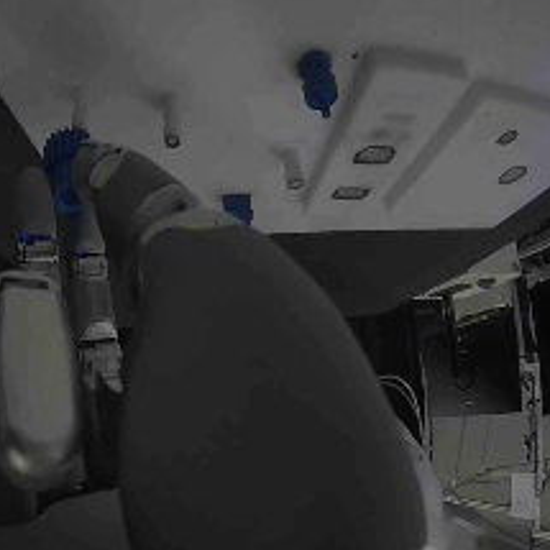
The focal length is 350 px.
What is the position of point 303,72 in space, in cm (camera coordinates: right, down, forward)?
(1.5, -6.6, 13.8)

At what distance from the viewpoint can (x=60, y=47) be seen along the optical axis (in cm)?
10.0

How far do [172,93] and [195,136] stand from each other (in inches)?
1.21

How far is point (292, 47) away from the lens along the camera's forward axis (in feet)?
0.43

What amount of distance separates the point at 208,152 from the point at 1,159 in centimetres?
12.0

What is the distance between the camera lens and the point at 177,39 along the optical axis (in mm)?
115

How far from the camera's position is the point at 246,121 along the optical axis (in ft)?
0.54

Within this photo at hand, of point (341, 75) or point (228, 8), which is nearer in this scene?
point (228, 8)

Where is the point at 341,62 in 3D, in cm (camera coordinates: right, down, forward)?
(3.3, -7.2, 14.3)

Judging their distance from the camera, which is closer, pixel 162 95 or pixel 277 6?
pixel 277 6

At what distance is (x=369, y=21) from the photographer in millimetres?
124

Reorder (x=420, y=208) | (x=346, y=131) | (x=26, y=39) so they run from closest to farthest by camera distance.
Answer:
(x=26, y=39), (x=346, y=131), (x=420, y=208)

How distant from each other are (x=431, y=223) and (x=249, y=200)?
0.587 feet

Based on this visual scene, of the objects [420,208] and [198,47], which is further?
[420,208]

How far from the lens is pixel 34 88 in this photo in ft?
0.36

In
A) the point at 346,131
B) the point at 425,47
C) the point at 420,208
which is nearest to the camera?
the point at 425,47

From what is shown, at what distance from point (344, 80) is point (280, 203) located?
105mm

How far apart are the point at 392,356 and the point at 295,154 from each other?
1368 mm

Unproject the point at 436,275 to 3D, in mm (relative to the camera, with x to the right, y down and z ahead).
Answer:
(236, -1, 496)

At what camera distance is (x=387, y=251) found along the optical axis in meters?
0.38

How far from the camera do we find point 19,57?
0.10 m

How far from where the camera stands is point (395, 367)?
1435 mm
